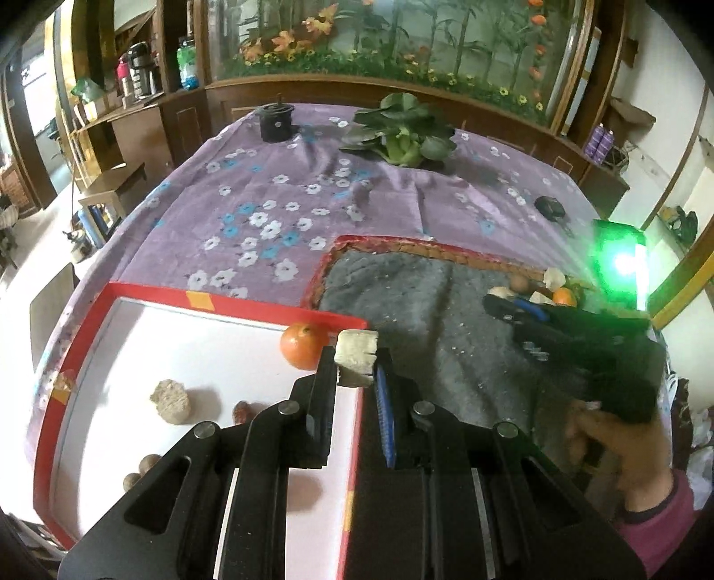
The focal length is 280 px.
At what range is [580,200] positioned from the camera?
44.7cm

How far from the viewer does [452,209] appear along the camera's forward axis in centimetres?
33.7

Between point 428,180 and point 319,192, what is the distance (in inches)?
6.21

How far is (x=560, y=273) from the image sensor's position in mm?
255

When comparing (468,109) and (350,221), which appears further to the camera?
(468,109)

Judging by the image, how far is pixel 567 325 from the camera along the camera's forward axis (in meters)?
0.173

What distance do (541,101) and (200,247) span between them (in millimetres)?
1578

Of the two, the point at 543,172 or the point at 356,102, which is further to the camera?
the point at 356,102

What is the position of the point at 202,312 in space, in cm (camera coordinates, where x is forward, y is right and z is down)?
(20.7, -12.8, 1.8)

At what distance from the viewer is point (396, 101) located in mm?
332

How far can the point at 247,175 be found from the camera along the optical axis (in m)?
0.354

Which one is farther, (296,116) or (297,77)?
(297,77)

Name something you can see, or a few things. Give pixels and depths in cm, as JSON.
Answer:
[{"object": "black cylinder", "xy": [277, 122], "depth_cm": 40.0}, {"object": "pale fruit chunk", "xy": [357, 355], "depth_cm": 10.7}, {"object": "red-rimmed white tray", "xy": [223, 304], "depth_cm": 19.8}, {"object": "leafy green vegetable", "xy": [402, 130], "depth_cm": 35.0}, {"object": "purple flowered cloth", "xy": [277, 196], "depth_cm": 32.5}, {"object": "beige chunk", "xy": [172, 400], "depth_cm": 14.5}]

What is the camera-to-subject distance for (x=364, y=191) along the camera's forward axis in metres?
0.342

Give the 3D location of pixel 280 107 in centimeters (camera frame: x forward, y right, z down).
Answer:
(39.3, -12.7, -32.2)

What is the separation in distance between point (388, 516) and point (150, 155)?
1713 millimetres

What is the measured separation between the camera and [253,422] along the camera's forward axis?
7.1 cm

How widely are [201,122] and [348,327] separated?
4.861 feet
